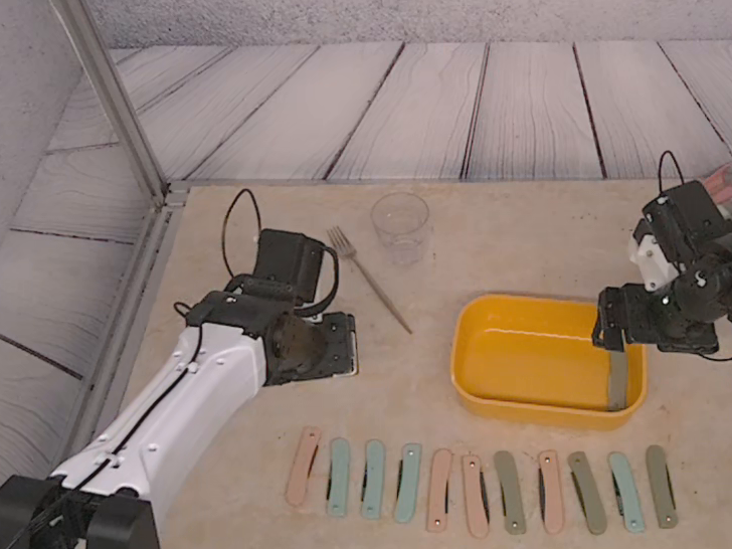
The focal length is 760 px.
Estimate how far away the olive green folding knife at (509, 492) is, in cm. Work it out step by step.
Endpoints: (501, 448), (517, 536)
True size ≈ 10.3 cm
Size in pixels = sqrt((517 - 501)^2 + (536 - 448)^2) = 89 px
Depth = focal length * true size / size in pixels = 760 * 10.3 / 89 = 88.0 cm
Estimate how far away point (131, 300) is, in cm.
112.5
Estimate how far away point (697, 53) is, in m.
1.097
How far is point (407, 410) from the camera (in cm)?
97.5
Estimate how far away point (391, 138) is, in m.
1.206
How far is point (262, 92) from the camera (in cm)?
114.1
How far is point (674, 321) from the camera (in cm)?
75.3
